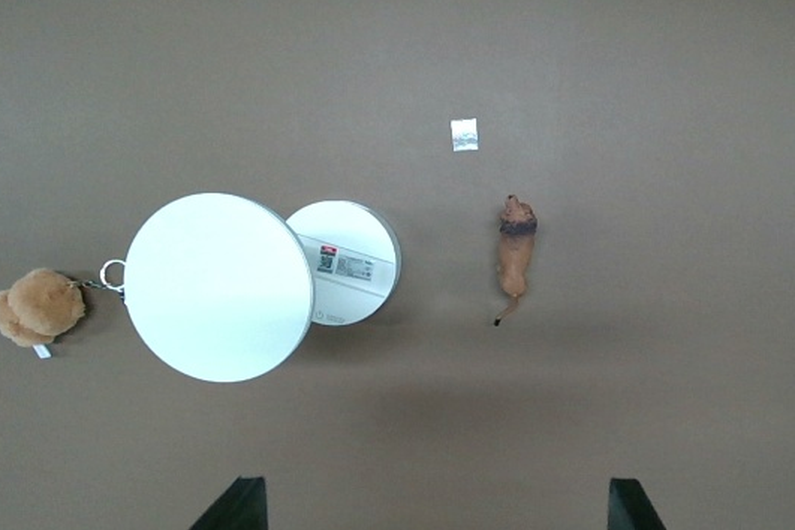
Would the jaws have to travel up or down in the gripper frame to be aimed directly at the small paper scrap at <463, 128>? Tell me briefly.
Shift up.
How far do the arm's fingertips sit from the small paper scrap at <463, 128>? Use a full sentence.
Distance from the claw tips to the small paper scrap at <463, 128> is estimated at 44.1 cm.
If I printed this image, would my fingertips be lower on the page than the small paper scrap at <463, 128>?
Yes.
